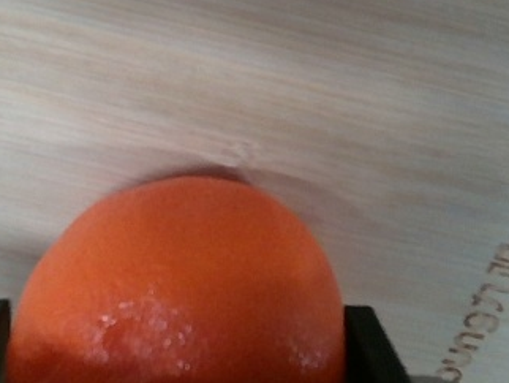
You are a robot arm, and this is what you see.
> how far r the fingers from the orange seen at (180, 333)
55 millimetres
